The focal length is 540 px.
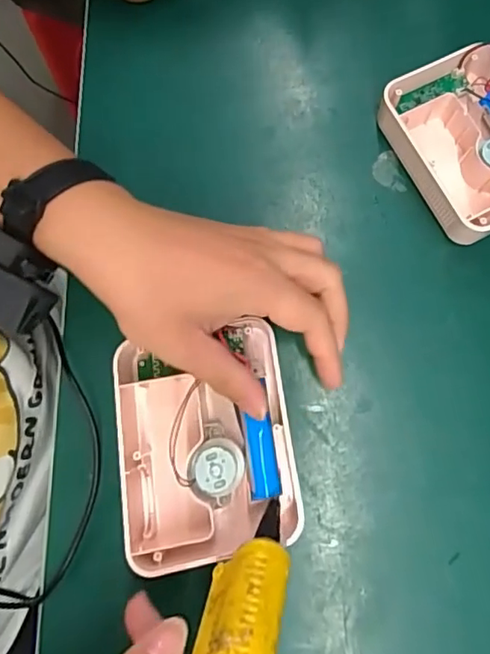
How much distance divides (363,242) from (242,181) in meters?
0.10

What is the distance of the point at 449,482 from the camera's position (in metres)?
0.37

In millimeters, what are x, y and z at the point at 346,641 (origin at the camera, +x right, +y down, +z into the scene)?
(64, 176, 367)

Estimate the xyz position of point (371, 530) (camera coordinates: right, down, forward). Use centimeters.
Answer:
(8.2, 12.0, 37.1)

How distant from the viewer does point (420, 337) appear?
14.93 inches

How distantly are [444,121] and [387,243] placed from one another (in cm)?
10.5

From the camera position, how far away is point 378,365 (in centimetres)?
37.9

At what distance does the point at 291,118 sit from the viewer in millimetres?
396

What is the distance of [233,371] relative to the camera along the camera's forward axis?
33.2 centimetres

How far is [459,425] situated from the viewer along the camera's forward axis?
0.37m

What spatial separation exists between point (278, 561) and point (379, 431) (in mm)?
110

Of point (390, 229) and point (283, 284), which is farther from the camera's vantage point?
point (390, 229)

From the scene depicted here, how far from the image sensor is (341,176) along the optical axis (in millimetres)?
388

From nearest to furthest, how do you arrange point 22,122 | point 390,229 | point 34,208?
1. point 34,208
2. point 22,122
3. point 390,229

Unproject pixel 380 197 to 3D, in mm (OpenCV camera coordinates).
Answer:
(103, -99, 386)

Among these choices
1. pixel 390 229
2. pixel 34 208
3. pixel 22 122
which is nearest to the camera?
pixel 34 208

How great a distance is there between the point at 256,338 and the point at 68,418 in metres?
0.30

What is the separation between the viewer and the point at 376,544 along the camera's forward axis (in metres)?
0.37

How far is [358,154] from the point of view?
15.26 inches

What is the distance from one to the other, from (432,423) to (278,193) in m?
0.19

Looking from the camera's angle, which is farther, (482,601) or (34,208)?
(482,601)

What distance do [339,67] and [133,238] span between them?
9.30 inches
